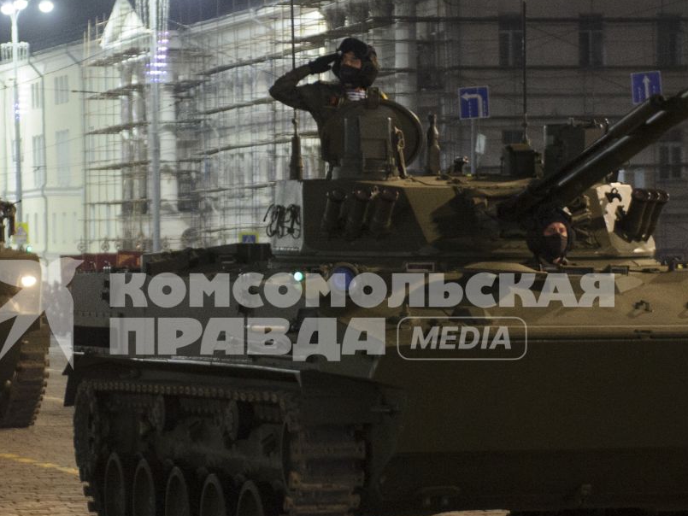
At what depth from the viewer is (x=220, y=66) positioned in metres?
59.8

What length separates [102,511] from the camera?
1370cm

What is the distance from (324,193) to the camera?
12719 mm

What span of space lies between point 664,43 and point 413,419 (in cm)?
4666

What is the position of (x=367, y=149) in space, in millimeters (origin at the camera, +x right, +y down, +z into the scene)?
(142, -647, 12929)

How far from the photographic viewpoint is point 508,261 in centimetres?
1197

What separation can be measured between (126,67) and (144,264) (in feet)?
183

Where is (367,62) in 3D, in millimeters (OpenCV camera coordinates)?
(140, -1189, 13263)

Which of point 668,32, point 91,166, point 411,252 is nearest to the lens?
point 411,252

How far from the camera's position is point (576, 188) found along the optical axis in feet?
39.9

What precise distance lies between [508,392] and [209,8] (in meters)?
55.5

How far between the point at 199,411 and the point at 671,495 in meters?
2.71

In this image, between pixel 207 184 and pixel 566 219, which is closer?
pixel 566 219

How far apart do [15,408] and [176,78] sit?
40.3m

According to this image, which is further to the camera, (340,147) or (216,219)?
(216,219)

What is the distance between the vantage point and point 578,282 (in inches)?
439

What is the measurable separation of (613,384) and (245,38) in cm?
4924

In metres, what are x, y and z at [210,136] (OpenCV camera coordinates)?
(-3.75, -3.42, 60.97)

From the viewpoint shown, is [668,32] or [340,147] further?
[668,32]

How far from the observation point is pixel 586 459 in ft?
36.1

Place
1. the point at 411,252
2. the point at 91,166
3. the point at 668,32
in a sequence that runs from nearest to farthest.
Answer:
1. the point at 411,252
2. the point at 668,32
3. the point at 91,166

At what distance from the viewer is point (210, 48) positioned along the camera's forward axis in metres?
62.0

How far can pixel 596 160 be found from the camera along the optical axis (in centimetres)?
1186
